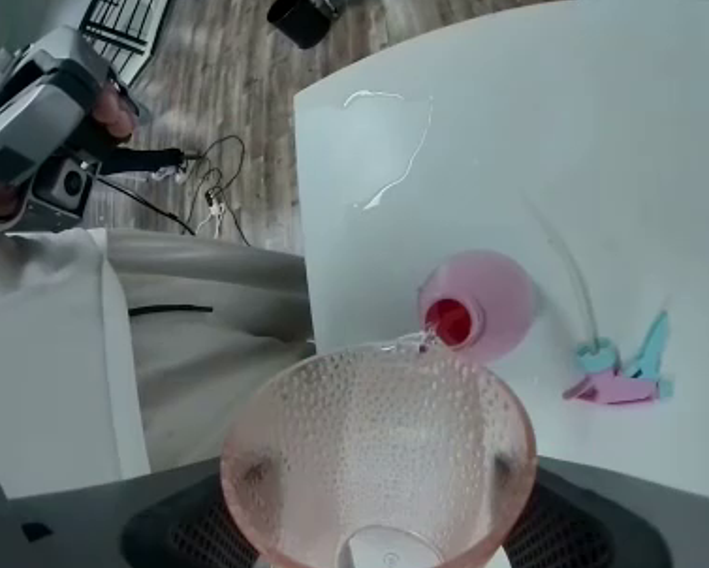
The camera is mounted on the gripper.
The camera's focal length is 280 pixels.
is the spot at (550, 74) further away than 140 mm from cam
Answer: yes
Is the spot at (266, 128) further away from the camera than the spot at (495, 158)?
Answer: yes
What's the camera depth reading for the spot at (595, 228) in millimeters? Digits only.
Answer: 194
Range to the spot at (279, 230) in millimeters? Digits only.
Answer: 1537
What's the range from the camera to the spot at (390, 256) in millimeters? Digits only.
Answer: 299
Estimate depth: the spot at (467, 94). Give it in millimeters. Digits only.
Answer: 252
